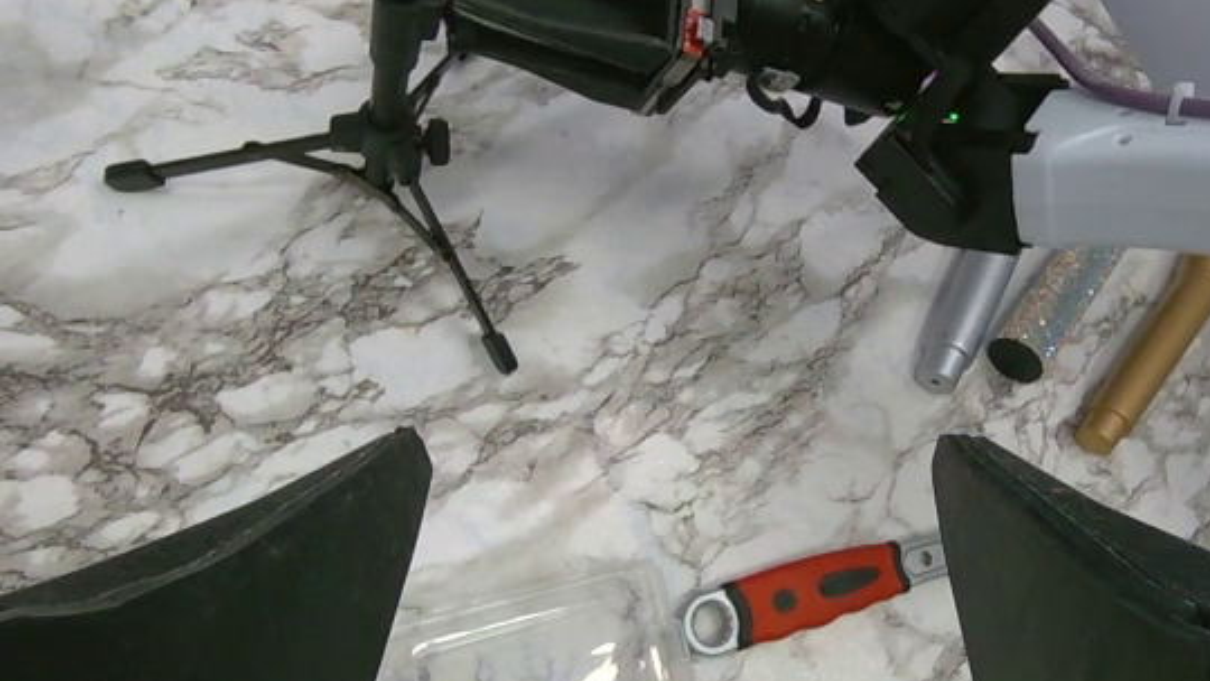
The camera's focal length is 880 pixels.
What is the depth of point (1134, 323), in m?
0.64
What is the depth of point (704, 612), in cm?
44.1
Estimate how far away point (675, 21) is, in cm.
33.7
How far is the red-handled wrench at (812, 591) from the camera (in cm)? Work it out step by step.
Real size ≈ 3.5 cm
Opposite edges: (802, 558), (823, 624)
Apparent size = √((823 - 802)² + (624 - 558)²) = 69 px
Depth = focal length × real size / apparent size = 880 × 3.5 / 69 = 44.6 cm
